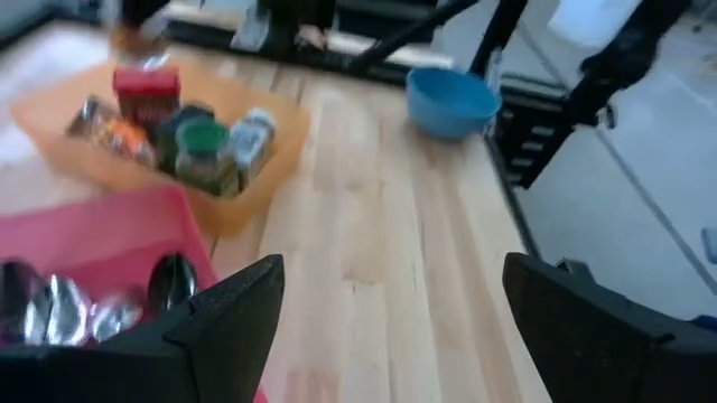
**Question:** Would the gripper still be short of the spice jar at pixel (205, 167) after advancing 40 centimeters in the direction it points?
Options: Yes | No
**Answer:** No

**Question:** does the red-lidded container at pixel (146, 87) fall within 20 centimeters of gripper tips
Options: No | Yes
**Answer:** No

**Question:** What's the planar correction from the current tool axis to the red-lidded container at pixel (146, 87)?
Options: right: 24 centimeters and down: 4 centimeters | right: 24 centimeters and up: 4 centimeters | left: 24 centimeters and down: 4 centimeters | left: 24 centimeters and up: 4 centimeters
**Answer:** left: 24 centimeters and up: 4 centimeters

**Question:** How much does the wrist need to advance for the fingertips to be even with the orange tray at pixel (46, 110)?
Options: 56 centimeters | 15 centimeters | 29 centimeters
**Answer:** 29 centimeters

